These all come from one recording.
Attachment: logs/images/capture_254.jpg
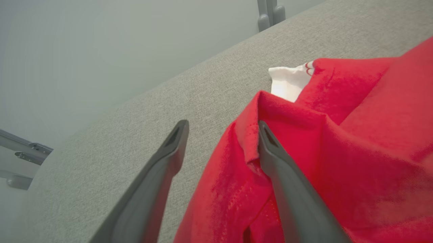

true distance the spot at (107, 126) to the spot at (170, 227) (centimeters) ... 19.1
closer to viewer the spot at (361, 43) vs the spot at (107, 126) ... spot at (361, 43)
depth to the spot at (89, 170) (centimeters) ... 21.1
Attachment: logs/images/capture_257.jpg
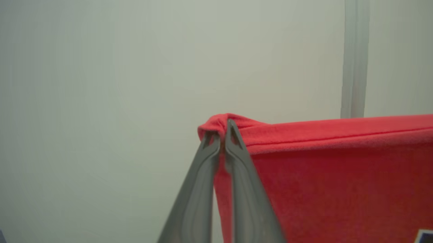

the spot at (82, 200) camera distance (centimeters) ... 39.7
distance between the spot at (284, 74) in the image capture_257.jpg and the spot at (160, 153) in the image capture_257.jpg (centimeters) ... 34.5
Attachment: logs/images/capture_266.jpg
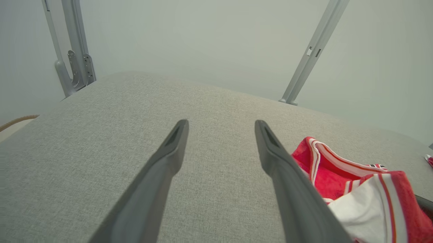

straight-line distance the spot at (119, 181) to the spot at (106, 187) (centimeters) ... 1.4
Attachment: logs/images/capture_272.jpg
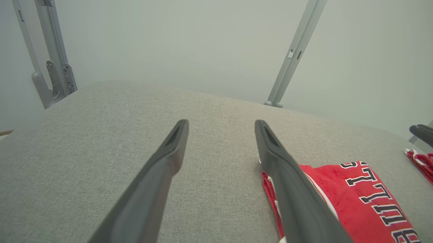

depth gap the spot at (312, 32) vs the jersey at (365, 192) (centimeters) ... 34.5
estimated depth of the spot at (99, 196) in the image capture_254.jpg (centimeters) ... 18.0
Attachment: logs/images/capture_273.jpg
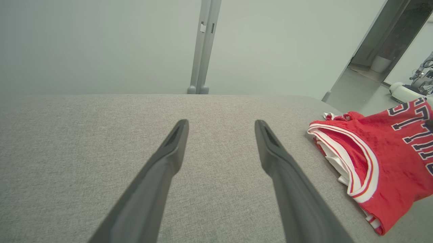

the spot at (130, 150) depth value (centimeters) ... 22.6
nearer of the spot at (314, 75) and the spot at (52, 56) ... spot at (52, 56)
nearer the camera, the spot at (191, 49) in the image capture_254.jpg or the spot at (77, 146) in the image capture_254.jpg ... spot at (77, 146) in the image capture_254.jpg
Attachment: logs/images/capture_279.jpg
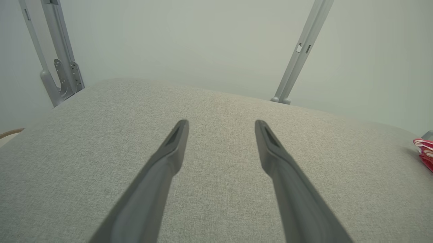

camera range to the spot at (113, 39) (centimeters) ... 63.1
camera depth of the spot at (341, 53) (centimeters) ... 63.2
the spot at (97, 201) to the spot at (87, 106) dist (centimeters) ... 21.5
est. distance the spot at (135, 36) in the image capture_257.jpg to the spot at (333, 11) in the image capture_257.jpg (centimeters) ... 46.9
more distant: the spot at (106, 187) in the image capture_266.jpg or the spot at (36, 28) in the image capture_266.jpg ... spot at (36, 28) in the image capture_266.jpg
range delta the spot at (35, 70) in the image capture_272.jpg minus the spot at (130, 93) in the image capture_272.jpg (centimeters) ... 17.6
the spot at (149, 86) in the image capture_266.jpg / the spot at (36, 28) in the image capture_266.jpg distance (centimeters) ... 47.6
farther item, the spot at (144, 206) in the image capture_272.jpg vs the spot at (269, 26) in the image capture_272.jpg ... spot at (269, 26) in the image capture_272.jpg
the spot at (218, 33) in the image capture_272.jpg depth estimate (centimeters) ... 60.7
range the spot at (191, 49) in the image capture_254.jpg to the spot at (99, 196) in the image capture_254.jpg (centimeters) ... 46.8
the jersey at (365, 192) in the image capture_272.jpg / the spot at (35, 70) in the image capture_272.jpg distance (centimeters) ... 98.7
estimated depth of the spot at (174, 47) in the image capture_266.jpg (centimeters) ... 67.5
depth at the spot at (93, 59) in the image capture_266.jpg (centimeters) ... 72.9
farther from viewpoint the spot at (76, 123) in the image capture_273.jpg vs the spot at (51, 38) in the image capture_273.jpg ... spot at (51, 38) in the image capture_273.jpg
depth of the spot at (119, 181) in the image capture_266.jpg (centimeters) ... 20.4
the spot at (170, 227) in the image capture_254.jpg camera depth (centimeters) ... 13.6
